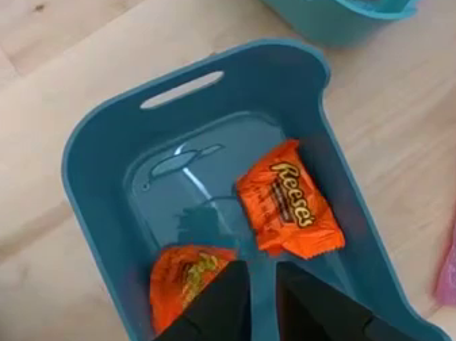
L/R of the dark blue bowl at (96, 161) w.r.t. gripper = left
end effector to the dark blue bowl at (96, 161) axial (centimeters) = 13.7
